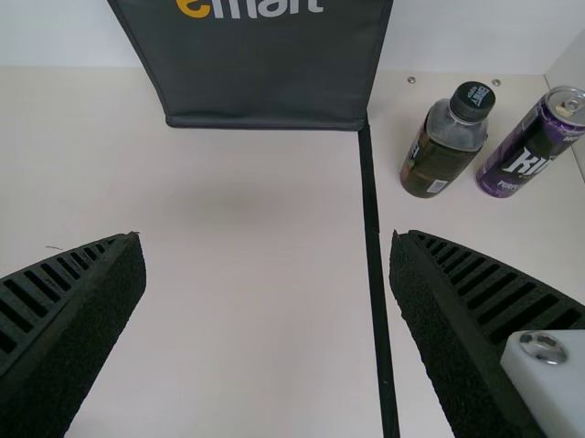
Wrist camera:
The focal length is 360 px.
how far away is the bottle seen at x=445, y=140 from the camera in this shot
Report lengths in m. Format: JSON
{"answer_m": 0.387}

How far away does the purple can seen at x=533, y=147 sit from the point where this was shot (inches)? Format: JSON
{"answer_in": 15.7}

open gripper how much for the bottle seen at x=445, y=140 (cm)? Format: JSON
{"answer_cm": 6.8}

